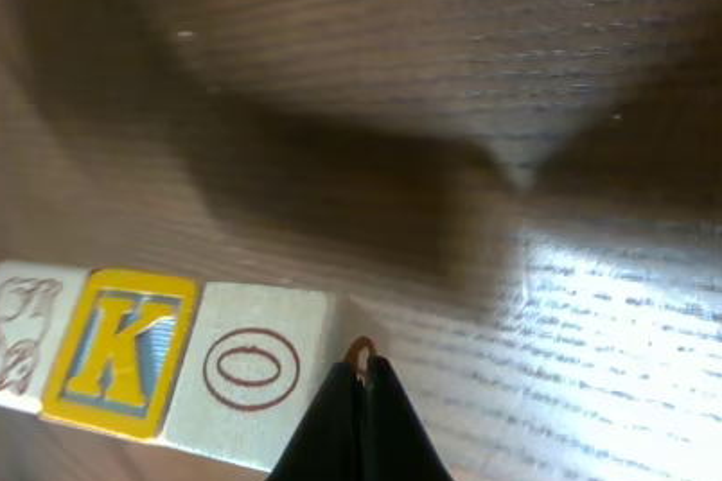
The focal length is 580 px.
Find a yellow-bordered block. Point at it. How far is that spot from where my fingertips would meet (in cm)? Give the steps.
Where the fingertips would meet: at (343, 408), depth ≈ 9.5 cm
Yellow-bordered block: at (121, 352), depth ≈ 10.9 cm
Forward = object depth - fingertip depth = 10.9 - 9.5 = 1.4 cm
Right of the fingertips ≈ -4.2 cm
Down from the fingertips ≈ -0.5 cm
Straight-line distance = √(forward² + right² + down²) = √(1.4² + (-4.2)² + (-0.5)²) = 4.5 cm
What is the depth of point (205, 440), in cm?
9.6
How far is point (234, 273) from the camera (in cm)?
18.4
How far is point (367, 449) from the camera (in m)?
0.07
